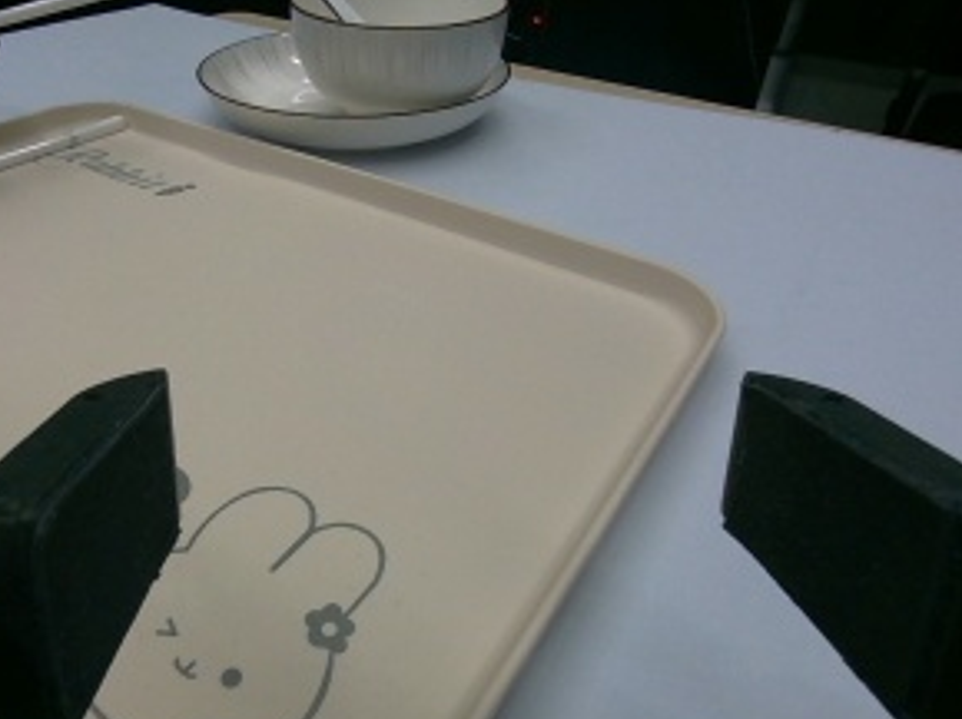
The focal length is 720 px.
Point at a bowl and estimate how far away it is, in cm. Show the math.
Location: (412, 57)
Edge pixels: (293, 41), (502, 41)
Size in pixels = 502 - 293 = 209 px
True size ~ 10.7 cm
Distance from the camera = focal length * true size / size in pixels = 720 * 10.7 / 209 = 36.9 cm
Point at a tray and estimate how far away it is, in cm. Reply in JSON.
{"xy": [432, 362], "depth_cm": 24.4}
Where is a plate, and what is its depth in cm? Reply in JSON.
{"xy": [336, 127], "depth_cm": 36.1}
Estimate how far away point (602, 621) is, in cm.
16.9
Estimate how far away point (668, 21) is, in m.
1.735
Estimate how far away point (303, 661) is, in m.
0.158
